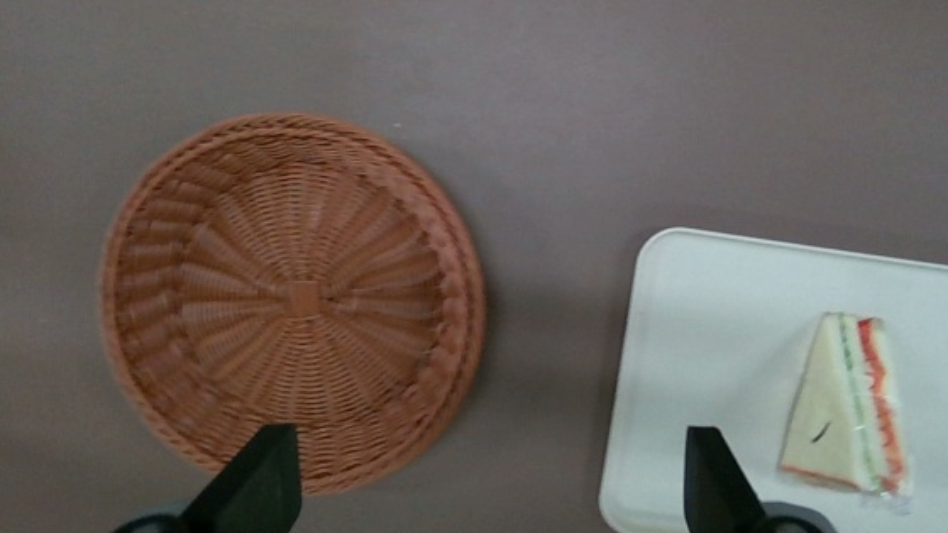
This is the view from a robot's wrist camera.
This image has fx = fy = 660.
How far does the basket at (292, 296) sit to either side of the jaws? Left: 0.191 meters.
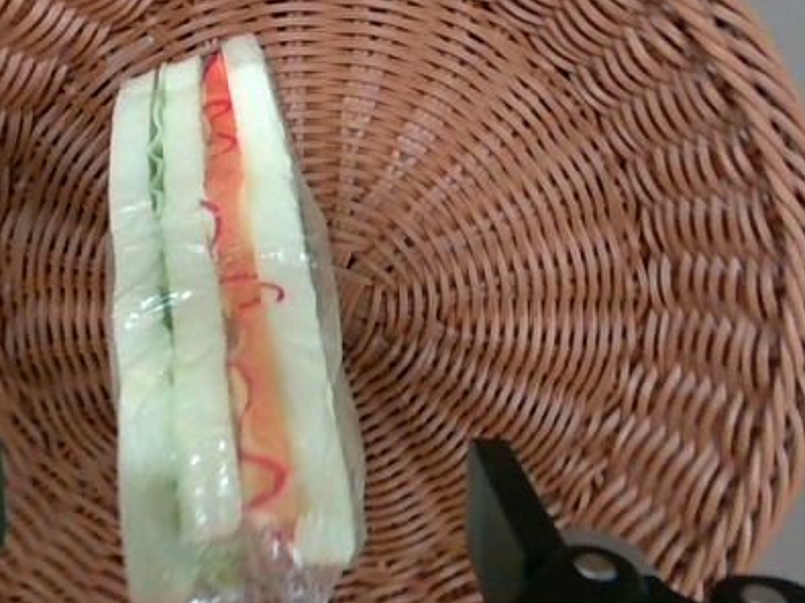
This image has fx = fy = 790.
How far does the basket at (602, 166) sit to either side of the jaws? Right: 0.112 meters.
